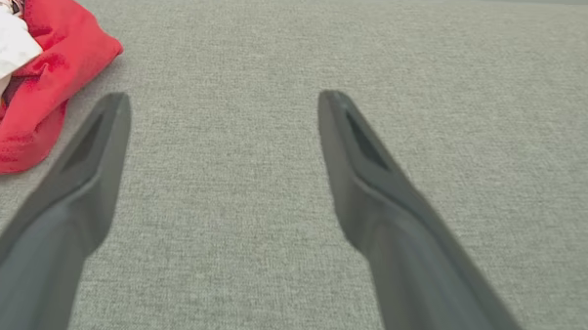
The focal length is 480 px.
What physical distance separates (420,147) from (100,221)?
24.3 cm

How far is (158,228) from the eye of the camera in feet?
0.78

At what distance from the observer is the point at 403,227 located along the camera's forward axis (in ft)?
0.26

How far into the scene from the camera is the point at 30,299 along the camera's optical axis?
62 mm

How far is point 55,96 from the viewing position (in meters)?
0.24

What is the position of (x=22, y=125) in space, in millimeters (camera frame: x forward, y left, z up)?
(233, 142, 19)

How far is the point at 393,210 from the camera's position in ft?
0.26

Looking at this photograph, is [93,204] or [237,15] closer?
[93,204]

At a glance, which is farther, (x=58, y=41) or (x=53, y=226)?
(x=58, y=41)

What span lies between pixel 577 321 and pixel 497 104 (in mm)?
142

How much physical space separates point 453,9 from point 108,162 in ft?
1.42

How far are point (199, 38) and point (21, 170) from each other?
0.17 metres

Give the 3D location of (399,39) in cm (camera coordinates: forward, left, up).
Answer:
(38.4, -8.3, 9.9)

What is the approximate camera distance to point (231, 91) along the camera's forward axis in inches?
12.29

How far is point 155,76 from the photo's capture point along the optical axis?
313 mm

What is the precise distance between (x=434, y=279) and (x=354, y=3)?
403 mm

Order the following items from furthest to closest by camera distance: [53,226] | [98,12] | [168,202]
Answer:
[98,12] > [168,202] > [53,226]

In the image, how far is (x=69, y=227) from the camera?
0.234 feet

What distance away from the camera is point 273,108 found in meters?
0.30

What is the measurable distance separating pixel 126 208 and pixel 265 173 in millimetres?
77

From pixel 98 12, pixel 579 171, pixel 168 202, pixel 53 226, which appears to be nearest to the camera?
pixel 53 226

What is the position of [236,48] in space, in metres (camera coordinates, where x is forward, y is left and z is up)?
(0.349, 0.042, 0.087)

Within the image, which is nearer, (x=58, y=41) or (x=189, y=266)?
(x=189, y=266)
